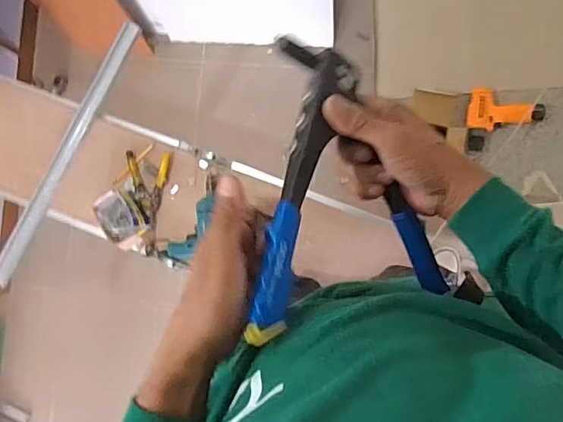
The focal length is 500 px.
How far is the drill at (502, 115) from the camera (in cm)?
142.0
